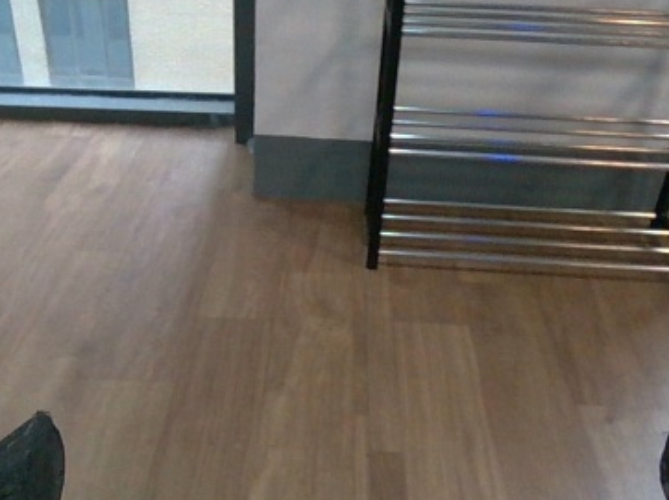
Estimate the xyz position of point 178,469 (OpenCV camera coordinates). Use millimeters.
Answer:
(-160, 225, 738)

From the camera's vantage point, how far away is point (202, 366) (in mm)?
879

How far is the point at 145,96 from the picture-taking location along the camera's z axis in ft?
5.482

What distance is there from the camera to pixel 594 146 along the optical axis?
1.240m

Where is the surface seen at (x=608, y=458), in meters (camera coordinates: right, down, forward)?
(0.288, 0.220, 0.781)

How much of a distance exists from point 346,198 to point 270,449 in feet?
1.940

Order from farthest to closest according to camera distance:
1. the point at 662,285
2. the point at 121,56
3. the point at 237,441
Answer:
the point at 121,56 → the point at 662,285 → the point at 237,441

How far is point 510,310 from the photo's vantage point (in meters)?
1.009

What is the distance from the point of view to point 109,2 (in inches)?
65.22

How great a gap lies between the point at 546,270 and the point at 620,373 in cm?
23.1

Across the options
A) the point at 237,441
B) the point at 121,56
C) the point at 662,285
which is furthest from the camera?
the point at 121,56

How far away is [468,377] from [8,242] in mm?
726

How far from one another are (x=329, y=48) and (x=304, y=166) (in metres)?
0.200

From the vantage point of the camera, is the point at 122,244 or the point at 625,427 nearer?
the point at 625,427

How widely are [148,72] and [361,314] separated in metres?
1.012

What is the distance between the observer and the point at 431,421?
0.816 metres

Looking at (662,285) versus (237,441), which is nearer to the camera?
(237,441)

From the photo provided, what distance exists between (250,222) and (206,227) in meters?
0.073

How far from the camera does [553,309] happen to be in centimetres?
101.8

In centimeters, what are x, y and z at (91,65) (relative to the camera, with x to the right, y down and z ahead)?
(-57.1, -43.4, 171.8)

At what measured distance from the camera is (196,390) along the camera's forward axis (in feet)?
2.762

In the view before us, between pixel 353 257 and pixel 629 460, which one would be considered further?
pixel 353 257

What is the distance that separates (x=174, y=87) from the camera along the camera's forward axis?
1.742 m
